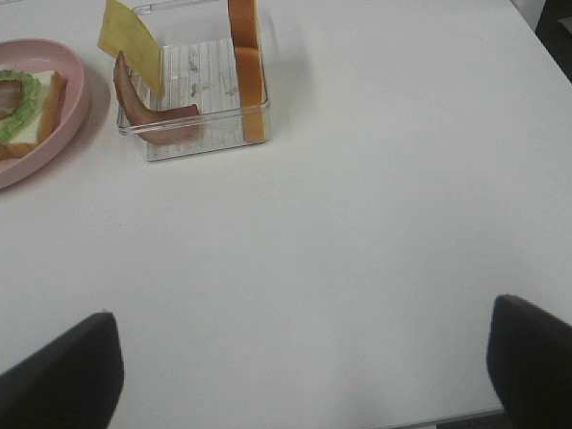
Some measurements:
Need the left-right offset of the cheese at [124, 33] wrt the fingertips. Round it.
Left: 16 cm
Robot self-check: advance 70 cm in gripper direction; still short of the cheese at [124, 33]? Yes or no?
No
